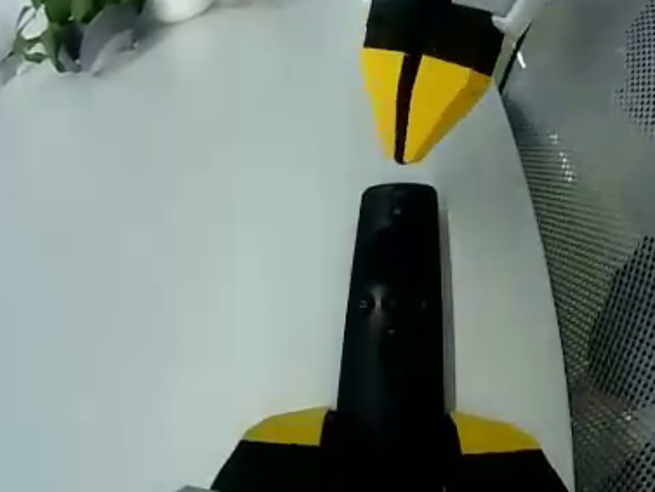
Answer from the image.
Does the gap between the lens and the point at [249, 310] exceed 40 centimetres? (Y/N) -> N.
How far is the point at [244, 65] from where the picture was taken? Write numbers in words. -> Thirty-two centimetres.
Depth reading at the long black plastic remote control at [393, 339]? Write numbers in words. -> Twelve centimetres.
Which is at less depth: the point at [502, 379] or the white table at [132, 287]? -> The point at [502, 379].
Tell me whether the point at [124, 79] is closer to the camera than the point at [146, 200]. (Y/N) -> N.
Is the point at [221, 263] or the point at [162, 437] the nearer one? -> The point at [162, 437].
